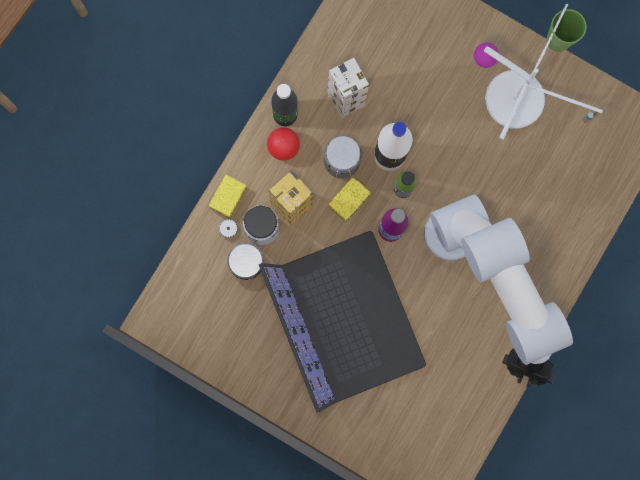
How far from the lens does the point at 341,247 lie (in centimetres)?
279.2

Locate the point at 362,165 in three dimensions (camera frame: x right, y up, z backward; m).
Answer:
(0.102, 0.179, -2.829)

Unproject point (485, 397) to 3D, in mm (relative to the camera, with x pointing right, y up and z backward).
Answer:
(389, -370, -2765)

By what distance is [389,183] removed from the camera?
2.824 metres

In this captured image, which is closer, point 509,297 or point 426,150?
point 509,297

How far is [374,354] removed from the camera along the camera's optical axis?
276.1cm

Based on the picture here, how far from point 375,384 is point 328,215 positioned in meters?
0.415

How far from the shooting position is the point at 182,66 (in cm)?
373.7

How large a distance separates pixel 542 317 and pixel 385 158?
0.546 m

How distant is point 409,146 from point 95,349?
4.714 feet

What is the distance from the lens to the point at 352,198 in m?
2.780

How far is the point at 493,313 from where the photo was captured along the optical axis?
2.790 meters

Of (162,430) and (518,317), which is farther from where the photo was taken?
(162,430)

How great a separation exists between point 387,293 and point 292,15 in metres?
1.318

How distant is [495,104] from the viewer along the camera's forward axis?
2.837m

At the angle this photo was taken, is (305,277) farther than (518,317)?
Yes

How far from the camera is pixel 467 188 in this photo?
2.825 meters
